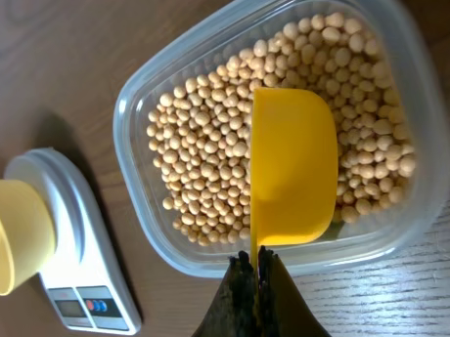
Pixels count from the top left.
Estimate the physical length of the bright-yellow plastic scoop from the picture.
57 mm.

Is it the scale or the bright-yellow plastic scoop that's closer to the camera?
The bright-yellow plastic scoop.

